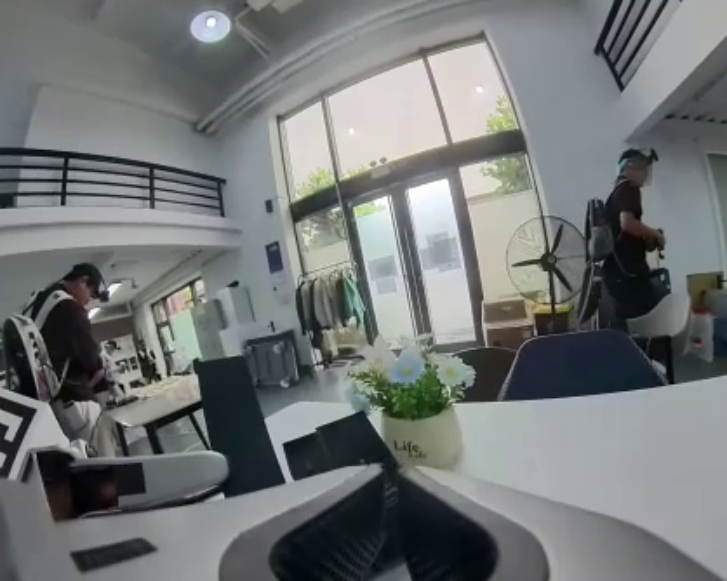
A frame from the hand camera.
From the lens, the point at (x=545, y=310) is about 2.384 m away.
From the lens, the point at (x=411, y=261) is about 3.531 m away.
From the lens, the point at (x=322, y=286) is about 3.567 m away.
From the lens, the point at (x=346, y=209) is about 3.876 m away.
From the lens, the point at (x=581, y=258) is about 1.902 m away.
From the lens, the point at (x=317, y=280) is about 3.652 m away.
